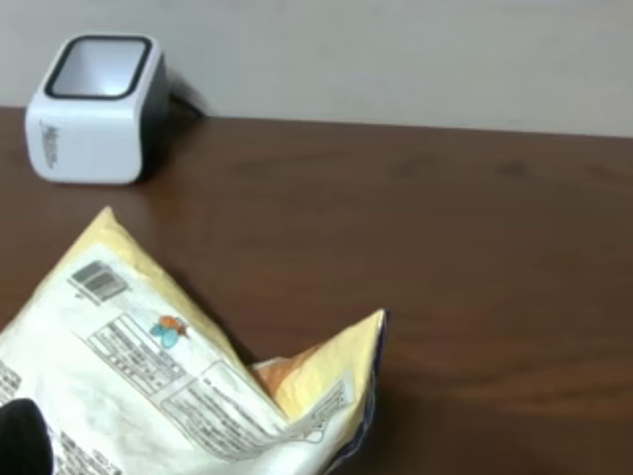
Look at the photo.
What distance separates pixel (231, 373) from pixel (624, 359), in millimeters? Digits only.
212
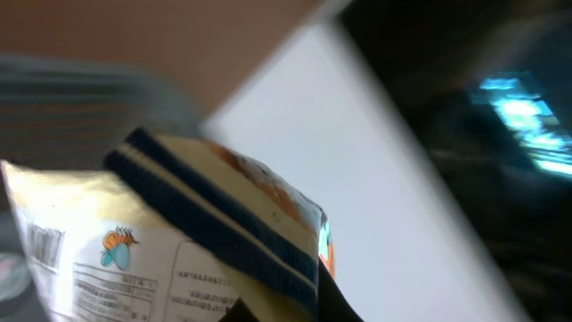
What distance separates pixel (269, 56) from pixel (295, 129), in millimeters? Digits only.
219
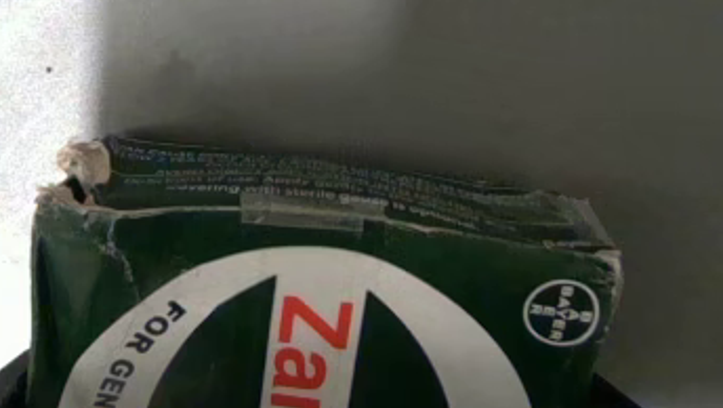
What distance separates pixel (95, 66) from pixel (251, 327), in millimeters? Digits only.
46
